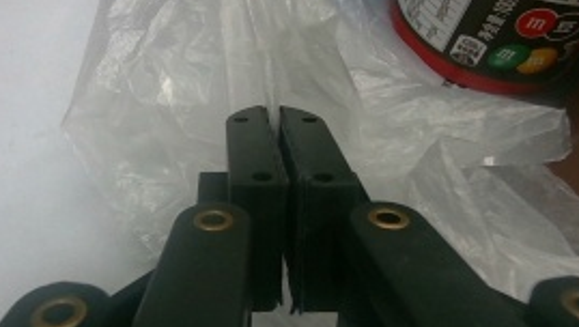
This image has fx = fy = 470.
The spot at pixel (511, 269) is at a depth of 4.4 inches.
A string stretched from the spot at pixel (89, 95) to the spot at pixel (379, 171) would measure 3.3 inches.
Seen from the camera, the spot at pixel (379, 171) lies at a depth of 5.0 inches.
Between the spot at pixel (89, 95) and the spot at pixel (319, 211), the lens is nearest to the spot at pixel (319, 211).
